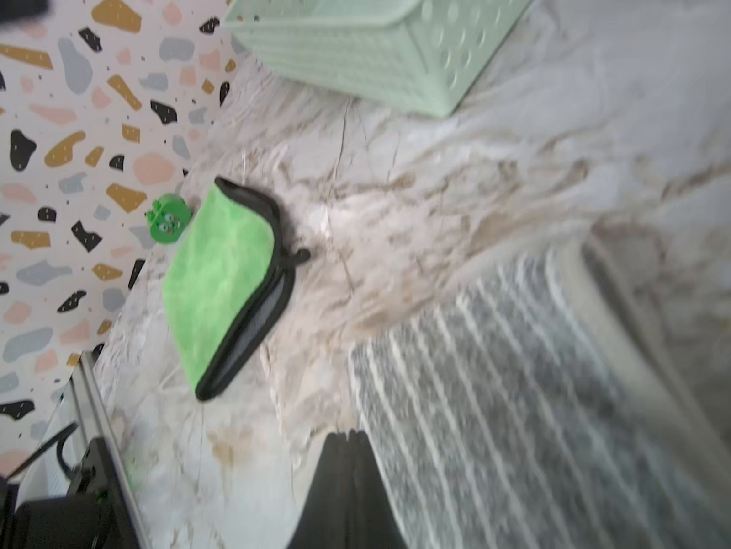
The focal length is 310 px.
the spot at pixel (681,514) or the folded green cloth near (220,285) in front: The spot at pixel (681,514)
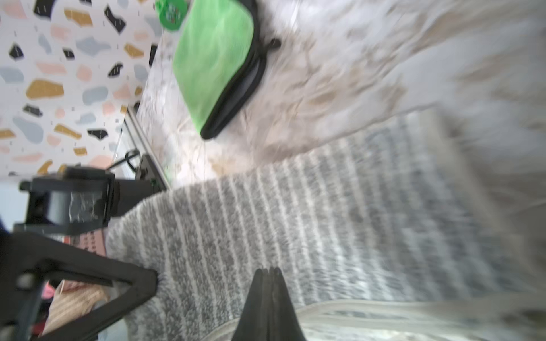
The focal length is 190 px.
the striped cloth near (295,212) or the spot at pixel (192,86) in front: The striped cloth near (295,212)
